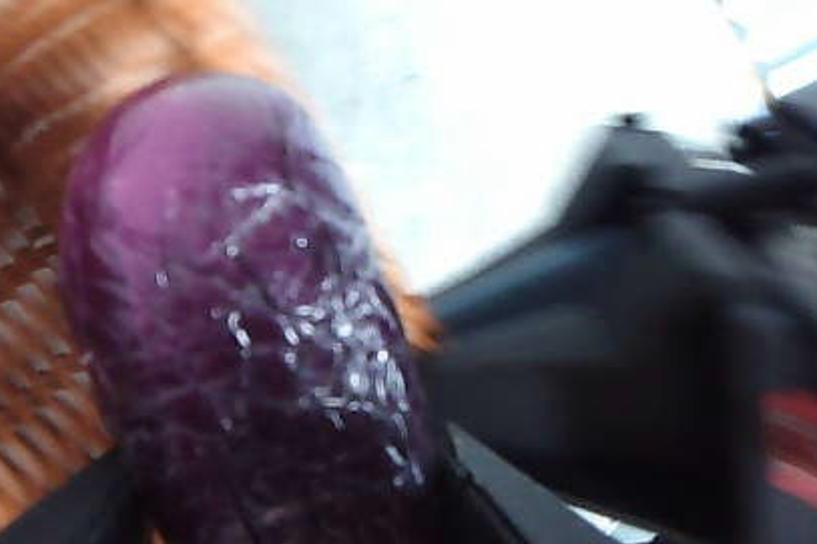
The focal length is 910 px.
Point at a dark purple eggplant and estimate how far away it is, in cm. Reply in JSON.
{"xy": [251, 392], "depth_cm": 10.2}
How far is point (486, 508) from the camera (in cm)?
10.5
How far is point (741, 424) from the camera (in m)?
0.164
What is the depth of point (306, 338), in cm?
10.2
